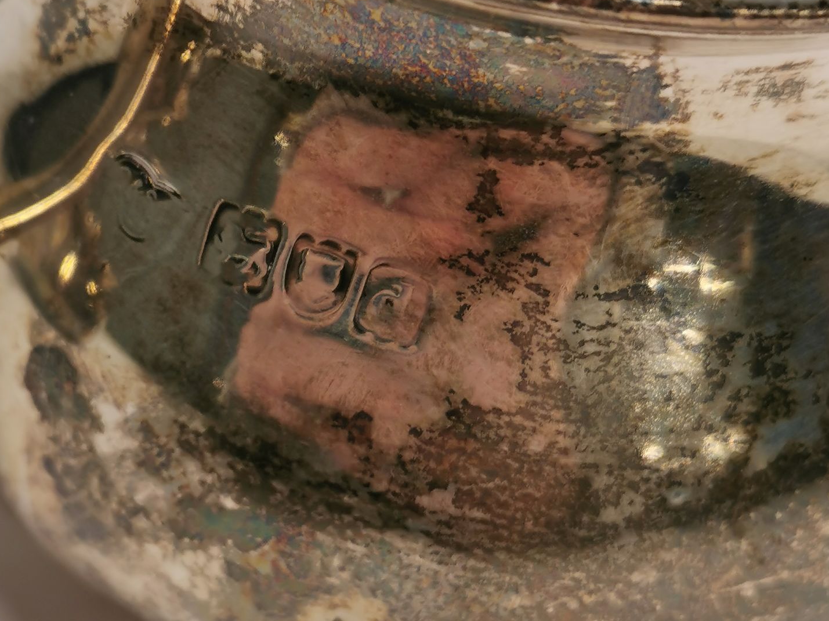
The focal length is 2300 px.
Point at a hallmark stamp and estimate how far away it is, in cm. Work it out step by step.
Position in the image: (318, 279)
Edges: (206, 229), (422, 325)
Span in pixels = √((422 - 206)² + (325 - 229)²) = 236 px
Actual span ≈ 1.1 cm
Depth = focal length · actual span / span in pixels = 2300 · 1.1 / 236 = 10.7 cm
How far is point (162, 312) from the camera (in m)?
0.12
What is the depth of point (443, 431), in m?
0.11
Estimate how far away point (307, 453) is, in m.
0.11
